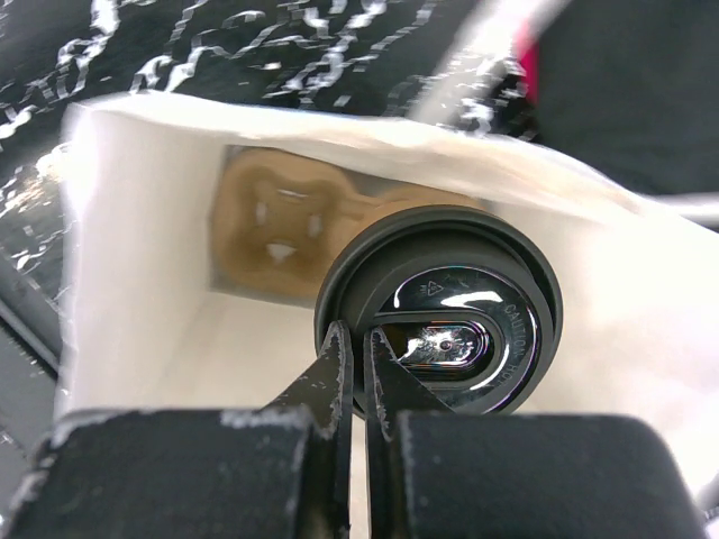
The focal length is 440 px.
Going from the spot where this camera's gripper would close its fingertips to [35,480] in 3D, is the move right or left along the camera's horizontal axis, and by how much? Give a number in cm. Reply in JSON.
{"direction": "left", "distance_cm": 2.2}

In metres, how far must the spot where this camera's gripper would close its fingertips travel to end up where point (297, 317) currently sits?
0.19

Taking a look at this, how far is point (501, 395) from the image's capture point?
0.510ft

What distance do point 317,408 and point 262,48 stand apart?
332 millimetres

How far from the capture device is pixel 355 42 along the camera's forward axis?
345 millimetres

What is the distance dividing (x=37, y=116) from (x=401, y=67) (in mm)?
280

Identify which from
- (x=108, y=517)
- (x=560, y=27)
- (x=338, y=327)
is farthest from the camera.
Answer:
(x=560, y=27)

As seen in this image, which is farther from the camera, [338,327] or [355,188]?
[355,188]

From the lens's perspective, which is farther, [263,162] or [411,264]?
[263,162]

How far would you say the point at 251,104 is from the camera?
344 millimetres

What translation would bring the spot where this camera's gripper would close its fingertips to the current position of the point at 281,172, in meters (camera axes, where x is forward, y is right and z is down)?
(0.189, -0.062, -0.098)

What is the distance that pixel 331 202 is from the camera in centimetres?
36.0

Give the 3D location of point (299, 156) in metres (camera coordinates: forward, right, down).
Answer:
(0.333, -0.049, -0.089)

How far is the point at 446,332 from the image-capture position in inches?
5.83

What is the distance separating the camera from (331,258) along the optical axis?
35.3cm

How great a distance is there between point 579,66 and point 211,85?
0.919ft

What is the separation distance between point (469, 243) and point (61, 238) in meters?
0.34

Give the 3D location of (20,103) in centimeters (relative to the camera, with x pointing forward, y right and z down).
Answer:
(32.1, -25.3, -12.6)

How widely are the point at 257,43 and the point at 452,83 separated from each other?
0.520 ft

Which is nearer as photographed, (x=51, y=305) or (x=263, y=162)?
(x=263, y=162)

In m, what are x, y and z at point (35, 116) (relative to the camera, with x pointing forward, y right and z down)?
(0.324, -0.245, -0.118)

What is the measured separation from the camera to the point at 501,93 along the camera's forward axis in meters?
0.37

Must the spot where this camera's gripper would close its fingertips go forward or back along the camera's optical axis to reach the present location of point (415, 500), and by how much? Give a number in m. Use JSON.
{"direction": "back", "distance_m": 0.117}

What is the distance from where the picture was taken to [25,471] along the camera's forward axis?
1.261ft

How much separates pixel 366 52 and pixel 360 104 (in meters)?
0.04

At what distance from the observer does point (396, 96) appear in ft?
1.18

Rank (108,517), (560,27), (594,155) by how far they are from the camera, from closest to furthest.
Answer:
1. (108,517)
2. (560,27)
3. (594,155)
